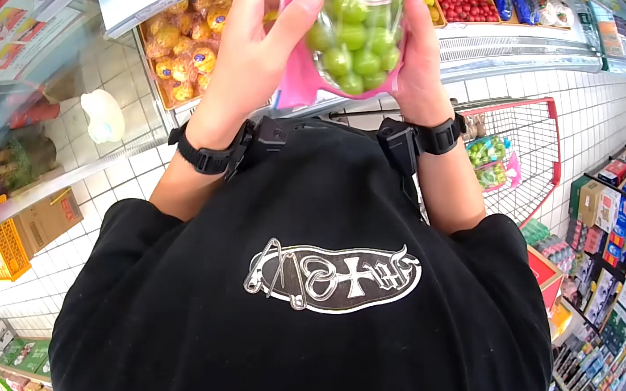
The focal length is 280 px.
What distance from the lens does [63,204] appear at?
1.207 meters

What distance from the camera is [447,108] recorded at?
25.3 centimetres

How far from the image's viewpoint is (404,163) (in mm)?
294

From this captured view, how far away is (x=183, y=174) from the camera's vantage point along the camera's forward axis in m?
0.251

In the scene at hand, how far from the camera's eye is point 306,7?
0.140m

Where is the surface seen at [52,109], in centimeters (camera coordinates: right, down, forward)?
(-159.4, -58.8, 107.4)

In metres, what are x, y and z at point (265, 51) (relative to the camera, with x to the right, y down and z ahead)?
(-0.026, -0.089, 0.151)

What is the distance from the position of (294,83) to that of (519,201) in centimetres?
107.0

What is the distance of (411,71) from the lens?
0.220 meters

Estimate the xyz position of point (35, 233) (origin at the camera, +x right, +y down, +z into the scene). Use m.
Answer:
(-1.535, 0.193, 0.931)

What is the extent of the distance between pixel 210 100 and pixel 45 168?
108.5 cm

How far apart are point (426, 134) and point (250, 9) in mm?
214

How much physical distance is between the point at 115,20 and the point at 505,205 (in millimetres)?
1336

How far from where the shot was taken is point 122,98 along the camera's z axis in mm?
1206

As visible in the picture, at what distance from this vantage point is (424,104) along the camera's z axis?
0.248 metres

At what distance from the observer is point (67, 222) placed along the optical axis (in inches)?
47.92
